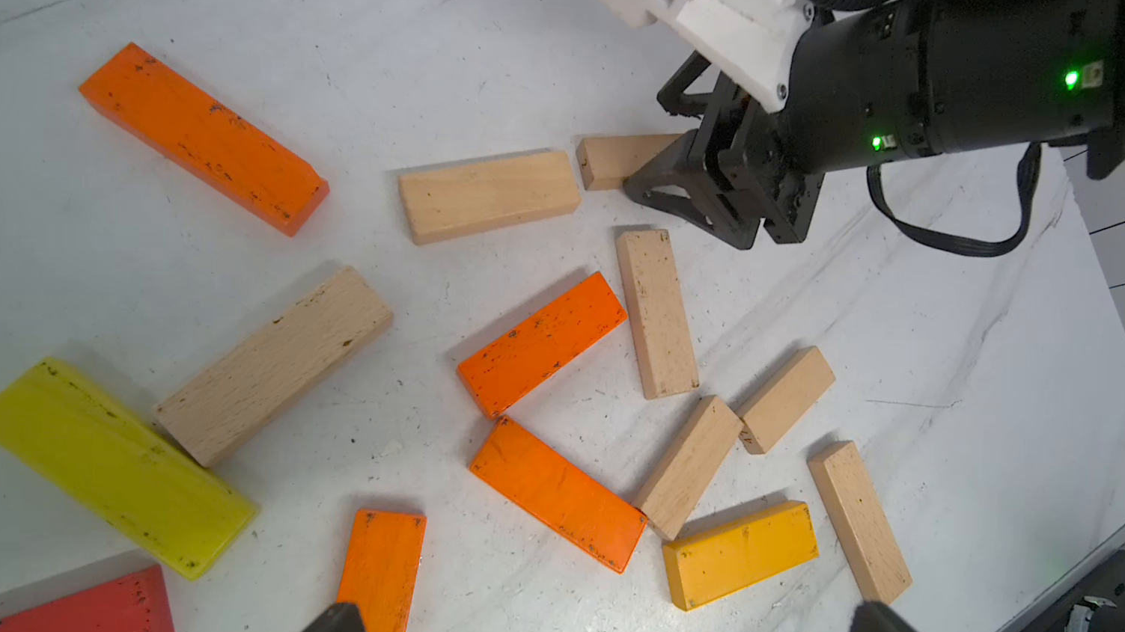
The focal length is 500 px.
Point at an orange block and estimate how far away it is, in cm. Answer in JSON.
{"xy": [133, 89], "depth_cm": 20.6}
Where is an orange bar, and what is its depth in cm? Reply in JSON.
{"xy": [537, 348], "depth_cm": 25.1}
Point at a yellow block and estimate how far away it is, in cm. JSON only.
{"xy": [54, 416], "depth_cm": 17.9}
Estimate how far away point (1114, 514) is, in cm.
42.6
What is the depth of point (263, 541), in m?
0.206
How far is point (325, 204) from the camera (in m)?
0.239
